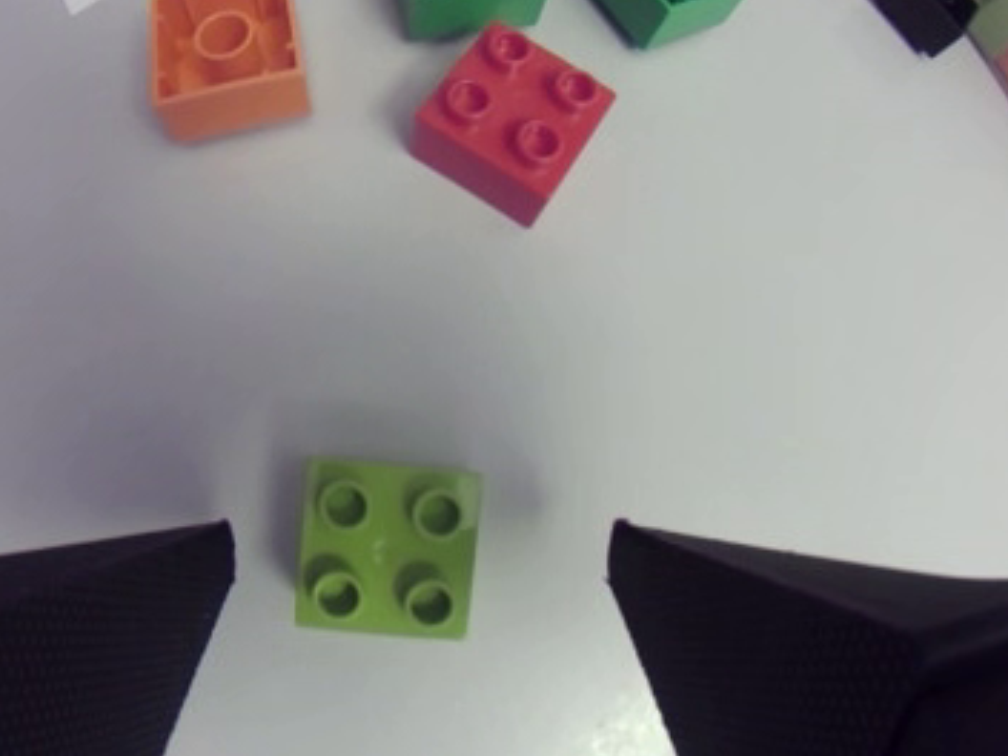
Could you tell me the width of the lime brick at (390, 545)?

3.1 cm

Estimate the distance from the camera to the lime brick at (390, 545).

11.3 cm

